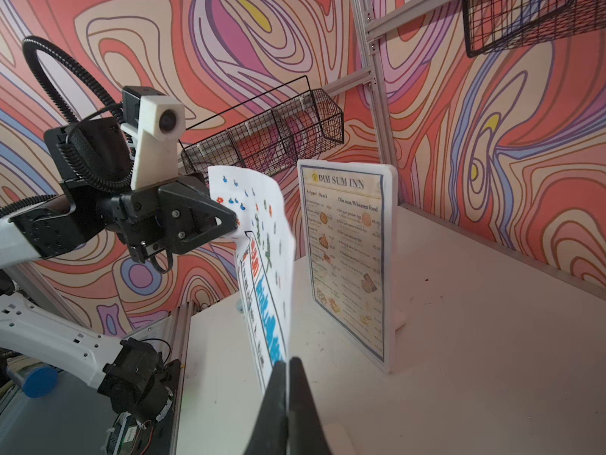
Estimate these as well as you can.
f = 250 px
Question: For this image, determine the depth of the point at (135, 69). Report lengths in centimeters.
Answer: approx. 55.3 cm

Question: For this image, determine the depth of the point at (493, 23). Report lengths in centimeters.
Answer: approx. 44.1 cm

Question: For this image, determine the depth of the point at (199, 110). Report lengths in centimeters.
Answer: approx. 61.9 cm

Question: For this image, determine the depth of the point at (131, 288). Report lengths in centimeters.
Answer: approx. 70.8 cm

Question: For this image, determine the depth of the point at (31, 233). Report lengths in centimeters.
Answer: approx. 28.9 cm

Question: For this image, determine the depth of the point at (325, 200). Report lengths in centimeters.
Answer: approx. 44.7 cm

